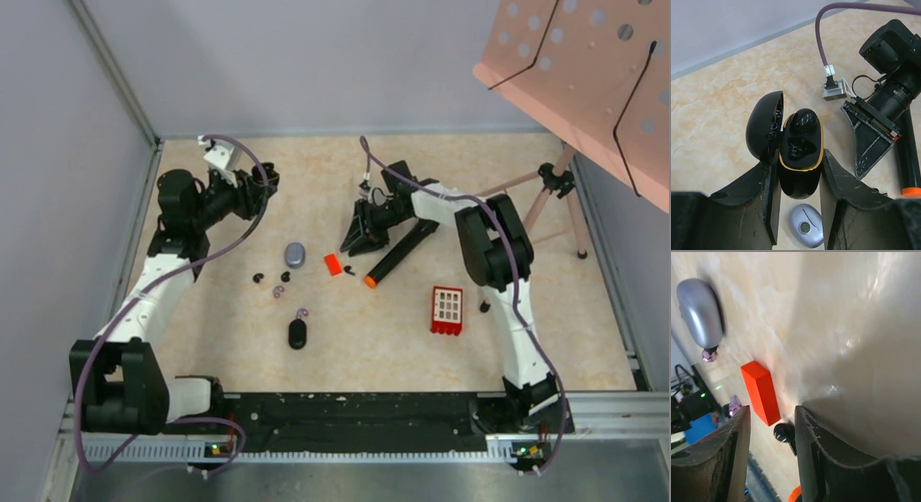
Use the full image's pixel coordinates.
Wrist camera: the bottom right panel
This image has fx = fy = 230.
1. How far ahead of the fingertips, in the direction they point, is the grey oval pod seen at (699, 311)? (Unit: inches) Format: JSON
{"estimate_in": 3.0}
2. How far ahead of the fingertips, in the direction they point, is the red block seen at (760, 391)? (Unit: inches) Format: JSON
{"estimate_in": 0.8}
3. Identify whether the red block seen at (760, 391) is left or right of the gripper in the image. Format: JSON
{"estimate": "left"}
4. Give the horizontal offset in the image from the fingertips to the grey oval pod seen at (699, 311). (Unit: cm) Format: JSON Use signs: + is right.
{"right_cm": -6.0}
